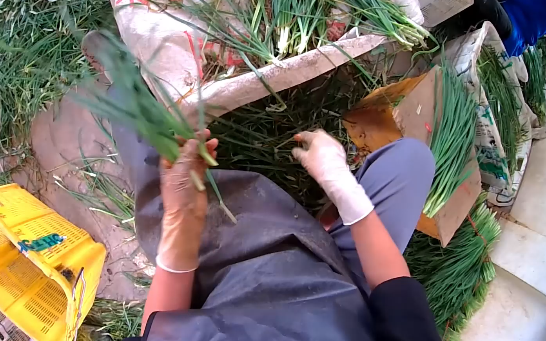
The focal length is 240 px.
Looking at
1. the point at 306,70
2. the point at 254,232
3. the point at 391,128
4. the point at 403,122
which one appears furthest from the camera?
the point at 391,128

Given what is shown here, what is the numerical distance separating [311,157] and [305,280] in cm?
20.1

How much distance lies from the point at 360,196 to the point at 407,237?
18.5 centimetres

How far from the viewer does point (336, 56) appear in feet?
1.45

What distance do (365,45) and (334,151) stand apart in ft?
0.88

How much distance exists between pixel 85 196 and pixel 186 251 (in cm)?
69.2

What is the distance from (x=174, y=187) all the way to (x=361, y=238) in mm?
309

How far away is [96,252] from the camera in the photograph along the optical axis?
0.65 m

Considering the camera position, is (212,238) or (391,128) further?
(391,128)

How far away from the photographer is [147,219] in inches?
15.72

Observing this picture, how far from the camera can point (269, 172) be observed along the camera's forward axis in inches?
25.42

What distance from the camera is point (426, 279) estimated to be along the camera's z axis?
2.523 ft

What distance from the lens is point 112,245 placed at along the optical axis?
0.75 meters

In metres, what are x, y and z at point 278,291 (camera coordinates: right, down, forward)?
(0.011, 0.164, 0.299)

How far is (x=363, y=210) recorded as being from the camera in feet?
1.18

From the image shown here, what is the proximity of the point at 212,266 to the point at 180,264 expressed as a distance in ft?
0.24

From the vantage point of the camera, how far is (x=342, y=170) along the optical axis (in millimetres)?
383

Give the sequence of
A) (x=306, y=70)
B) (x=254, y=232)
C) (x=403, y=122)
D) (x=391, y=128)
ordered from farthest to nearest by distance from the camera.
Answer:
(x=391, y=128) > (x=403, y=122) > (x=306, y=70) > (x=254, y=232)

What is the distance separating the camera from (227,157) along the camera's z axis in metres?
0.56

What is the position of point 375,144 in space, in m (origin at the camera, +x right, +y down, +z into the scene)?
(0.333, -0.087, 0.730)

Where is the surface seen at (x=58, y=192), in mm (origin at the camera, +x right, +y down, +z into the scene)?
(-854, 76, 678)
